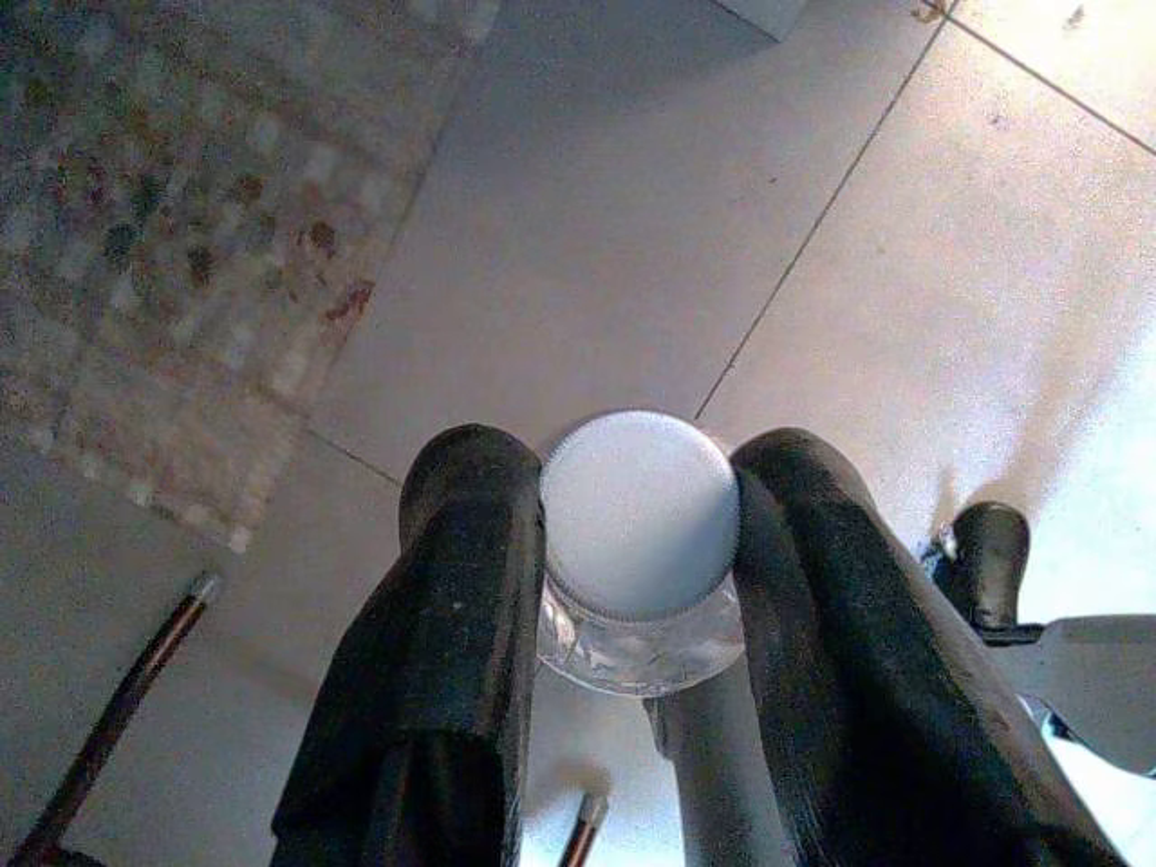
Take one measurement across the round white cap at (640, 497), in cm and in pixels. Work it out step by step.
True size ≈ 2.8 cm
Edge pixels: (640, 410), (640, 620)
Size in pixels = 620 - 410 = 210 px
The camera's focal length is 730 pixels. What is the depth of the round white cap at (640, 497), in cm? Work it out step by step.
Depth = focal length * true size / size in pixels = 730 * 2.8 / 210 = 9.7 cm
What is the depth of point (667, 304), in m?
0.632
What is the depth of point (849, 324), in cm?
62.9
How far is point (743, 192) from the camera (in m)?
0.615
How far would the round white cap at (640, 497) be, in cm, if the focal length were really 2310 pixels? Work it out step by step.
Depth = focal length * true size / size in pixels = 2310 * 2.8 / 210 = 30.8 cm
